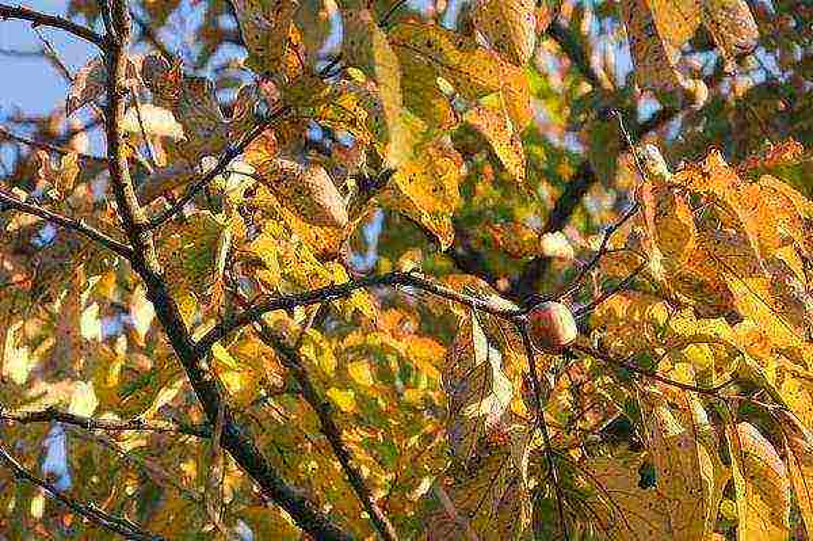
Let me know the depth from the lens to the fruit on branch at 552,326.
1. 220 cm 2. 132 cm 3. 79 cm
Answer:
2.
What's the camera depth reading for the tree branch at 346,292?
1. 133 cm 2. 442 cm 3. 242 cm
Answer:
1.
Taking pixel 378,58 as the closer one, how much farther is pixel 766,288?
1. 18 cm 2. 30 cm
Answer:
2.
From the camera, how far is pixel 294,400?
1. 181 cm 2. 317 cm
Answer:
1.
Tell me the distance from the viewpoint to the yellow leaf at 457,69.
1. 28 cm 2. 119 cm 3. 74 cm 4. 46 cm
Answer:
2.
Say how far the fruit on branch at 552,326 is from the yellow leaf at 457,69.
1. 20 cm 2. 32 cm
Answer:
1.
